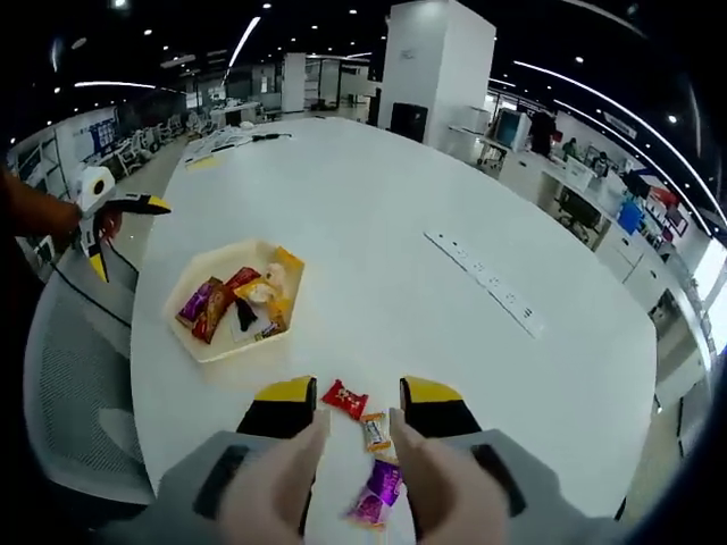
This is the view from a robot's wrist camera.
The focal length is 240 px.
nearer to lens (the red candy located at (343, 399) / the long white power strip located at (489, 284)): the red candy
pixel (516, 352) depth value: 0.284 metres
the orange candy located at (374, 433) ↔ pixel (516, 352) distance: 0.233 metres
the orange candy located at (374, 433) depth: 0.203 metres
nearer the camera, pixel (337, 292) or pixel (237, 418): pixel (237, 418)
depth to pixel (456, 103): 2.215 metres
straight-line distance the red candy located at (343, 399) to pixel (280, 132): 1.375 metres
